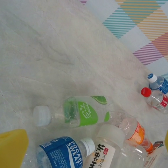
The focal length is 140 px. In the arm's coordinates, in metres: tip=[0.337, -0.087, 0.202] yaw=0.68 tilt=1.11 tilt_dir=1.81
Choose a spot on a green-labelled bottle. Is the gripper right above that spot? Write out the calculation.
Green-labelled bottle: at (79, 112)
Where the gripper would land: (20, 148)
Offset right in the picture ≈ 0.067 m
Offset up in the picture ≈ 0.058 m
Picture right, in the arm's axes = (cos(yaw), sin(yaw)) = (cos(0.68), sin(0.68)) = (0.778, 0.629)
Picture up, in the arm's axes = (-sin(yaw), cos(yaw)) = (-0.629, 0.778)
Move = offset right × picture right + offset up × picture up = 0.067 × (0.778, 0.629) + 0.058 × (-0.629, 0.778) = (0.016, 0.087) m
Goal = tip + move = (0.337, -0.087) + (0.016, 0.087) = (0.353, 0.000) m
Distance to move = √(0.016² + 0.087²) = 0.088 m
Lined up (within 0.02 m)? 0.088 ≥ 0.02, so no
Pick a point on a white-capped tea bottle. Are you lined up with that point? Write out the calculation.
White-capped tea bottle: at (104, 147)
Where the gripper would land: (20, 148)
Offset right in the picture ≈ 0.131 m
Offset up in the picture ≈ 0.005 m
Picture right, in the arm's axes = (cos(yaw), sin(yaw)) = (cos(0.68), sin(0.68)) = (0.778, 0.629)
Picture up, in the arm's axes = (-sin(yaw), cos(yaw)) = (-0.629, 0.778)
Move = offset right × picture right + offset up × picture up = 0.131 × (0.778, 0.629) + 0.005 × (-0.629, 0.778) = (0.099, 0.086) m
Goal = tip + move = (0.337, -0.087) + (0.099, 0.086) = (0.436, -0.001) m
Distance to move = √(0.099² + 0.086²) = 0.131 m
Lined up (within 0.02 m)? 0.131 ≥ 0.02, so no
